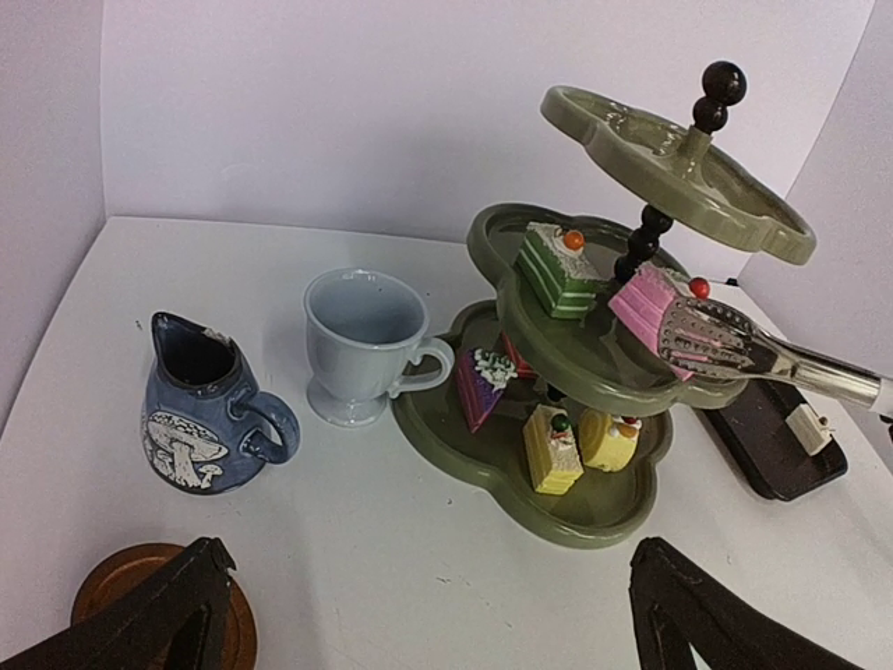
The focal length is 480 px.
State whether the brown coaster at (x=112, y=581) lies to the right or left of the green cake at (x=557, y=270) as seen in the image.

left

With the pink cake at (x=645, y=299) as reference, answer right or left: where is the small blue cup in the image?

left

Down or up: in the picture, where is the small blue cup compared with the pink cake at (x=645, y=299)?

down

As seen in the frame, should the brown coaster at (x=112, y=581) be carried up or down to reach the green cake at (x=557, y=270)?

up

